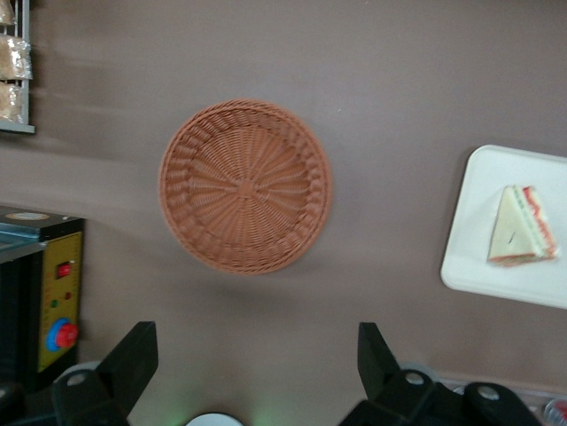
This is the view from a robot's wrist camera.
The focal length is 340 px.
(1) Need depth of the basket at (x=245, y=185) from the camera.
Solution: 618 millimetres
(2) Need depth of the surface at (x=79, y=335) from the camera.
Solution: 681 millimetres
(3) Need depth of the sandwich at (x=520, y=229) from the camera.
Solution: 591 millimetres
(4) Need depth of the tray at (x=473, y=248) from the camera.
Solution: 631 millimetres
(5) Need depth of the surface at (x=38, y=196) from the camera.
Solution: 644 millimetres
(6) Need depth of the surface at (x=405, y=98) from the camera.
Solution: 601 millimetres
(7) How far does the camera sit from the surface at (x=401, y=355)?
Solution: 666 millimetres
